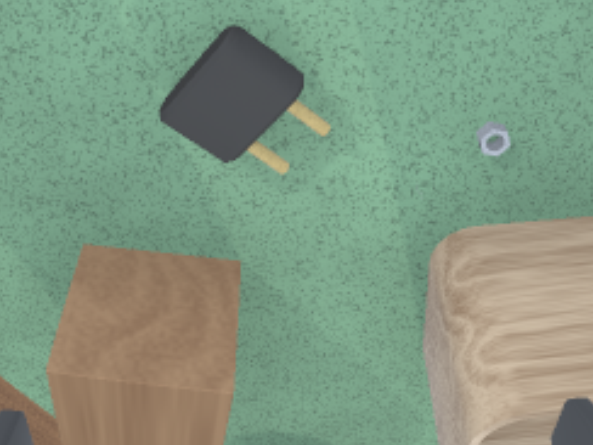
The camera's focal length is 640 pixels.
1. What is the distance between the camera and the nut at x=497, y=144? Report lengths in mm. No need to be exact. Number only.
206
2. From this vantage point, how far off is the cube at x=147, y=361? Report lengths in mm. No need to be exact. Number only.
197
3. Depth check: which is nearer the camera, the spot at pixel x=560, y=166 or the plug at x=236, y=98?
plug at x=236, y=98
